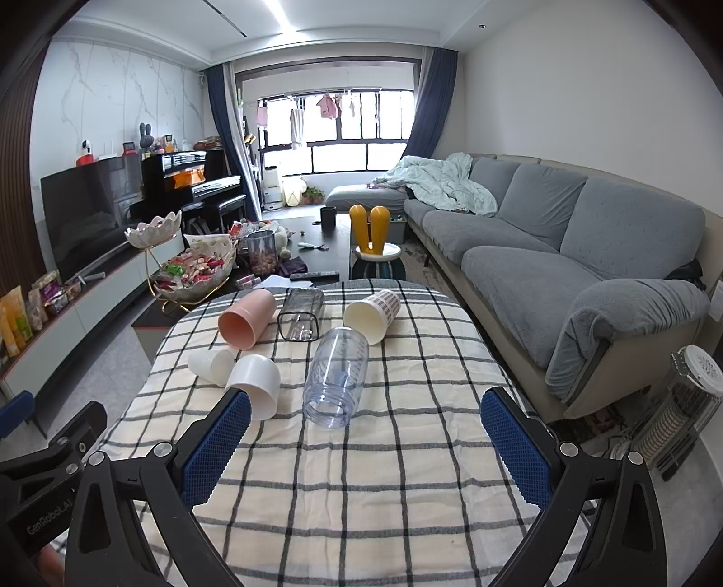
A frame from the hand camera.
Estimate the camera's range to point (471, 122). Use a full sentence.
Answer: The depth at point (471, 122) is 252.1 centimetres.
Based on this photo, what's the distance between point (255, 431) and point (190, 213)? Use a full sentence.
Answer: The vector from point (255, 431) to point (190, 213) has a length of 262.3 centimetres.
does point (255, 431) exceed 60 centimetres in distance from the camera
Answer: no
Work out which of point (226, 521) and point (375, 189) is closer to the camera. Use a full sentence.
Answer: Between point (226, 521) and point (375, 189), the one closer to the camera is point (226, 521).
